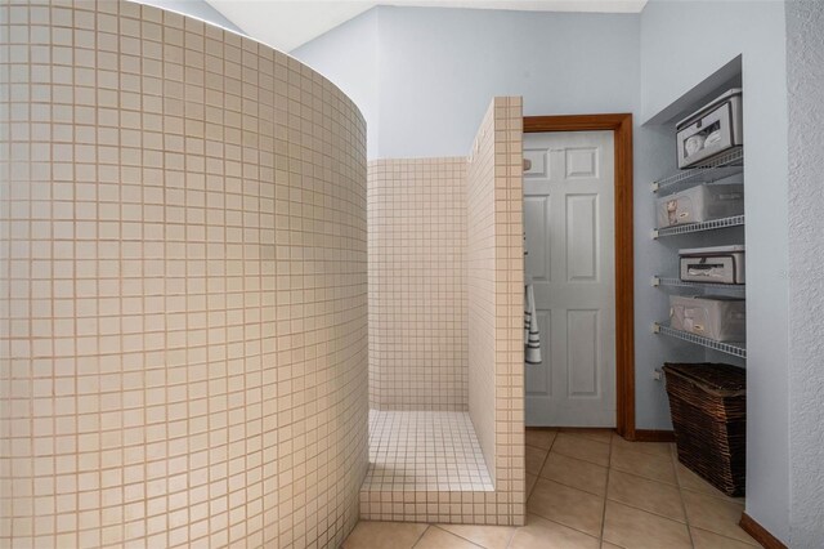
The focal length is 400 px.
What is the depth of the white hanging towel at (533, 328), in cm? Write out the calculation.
Endpoints: (529, 282), (533, 365)
Actual size ≈ 38.4 cm
Apparent size = √((533 − 529)² + (365 − 282)²) = 83 px
Depth = focal length × actual size ÷ apparent size = 400 × 38.4 ÷ 83 = 185.1 cm
